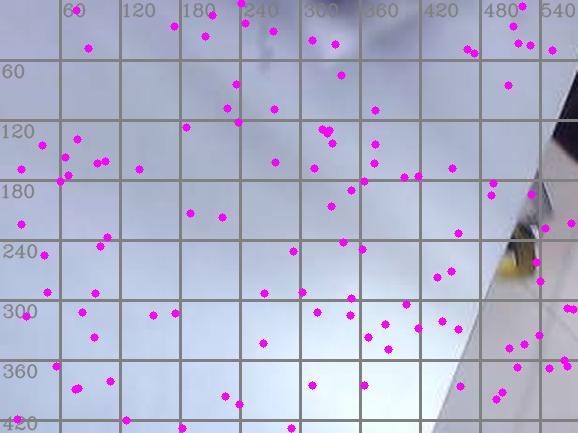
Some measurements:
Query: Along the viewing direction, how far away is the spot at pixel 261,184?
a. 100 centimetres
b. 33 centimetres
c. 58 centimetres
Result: b
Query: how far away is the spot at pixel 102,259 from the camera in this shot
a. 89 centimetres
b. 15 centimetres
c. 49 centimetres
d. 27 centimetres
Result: d
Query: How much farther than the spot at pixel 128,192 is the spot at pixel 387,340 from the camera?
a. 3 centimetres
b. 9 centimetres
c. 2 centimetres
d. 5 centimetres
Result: d
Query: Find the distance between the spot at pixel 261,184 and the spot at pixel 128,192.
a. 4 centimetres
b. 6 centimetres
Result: b
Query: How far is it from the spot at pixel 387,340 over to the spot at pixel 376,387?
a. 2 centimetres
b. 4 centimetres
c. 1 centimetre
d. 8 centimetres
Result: a
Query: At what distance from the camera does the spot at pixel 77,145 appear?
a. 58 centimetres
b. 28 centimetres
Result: b
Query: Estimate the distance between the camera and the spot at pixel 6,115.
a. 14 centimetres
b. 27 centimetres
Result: b
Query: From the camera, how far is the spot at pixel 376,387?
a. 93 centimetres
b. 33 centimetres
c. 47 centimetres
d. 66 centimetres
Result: b
